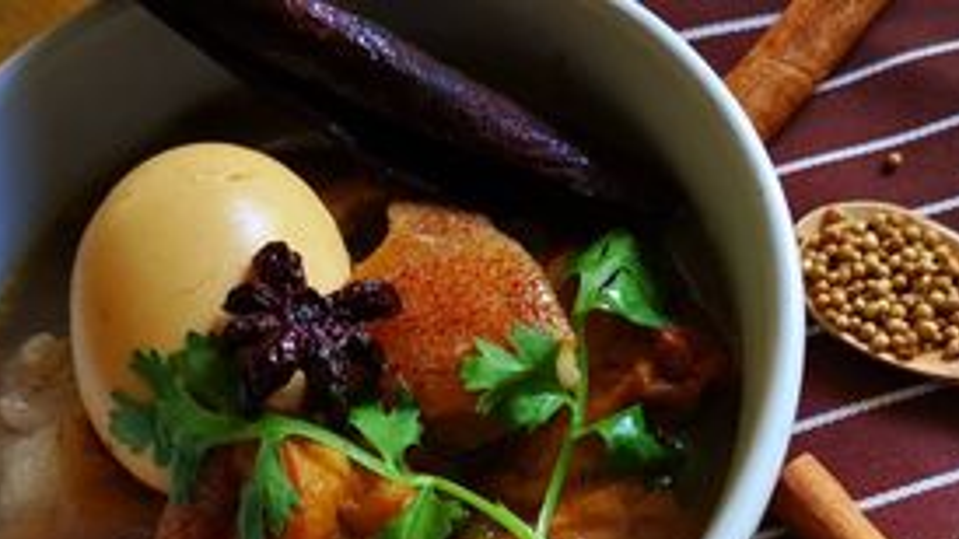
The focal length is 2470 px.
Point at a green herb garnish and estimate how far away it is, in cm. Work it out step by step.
Position in the image: (400, 428)
Endpoints: (169, 477), (638, 407)
Size in the image = √((638 - 169)² + (477 - 407)²) = 474 px
Actual size ≈ 7.2 cm
Depth = focal length × actual size / size in the image = 2470 × 7.2 / 474 = 37.5 cm
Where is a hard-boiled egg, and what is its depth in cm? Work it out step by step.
Position in the image: (183, 264)
Endpoints: (78, 386), (278, 162)
Size in the image = √((278 - 78)² + (386 - 162)²) = 300 px
Actual size ≈ 4.7 cm
Depth = focal length × actual size / size in the image = 2470 × 4.7 / 300 = 38.7 cm
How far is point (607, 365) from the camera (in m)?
0.397
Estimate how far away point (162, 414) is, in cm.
37.5
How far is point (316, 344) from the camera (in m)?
0.372
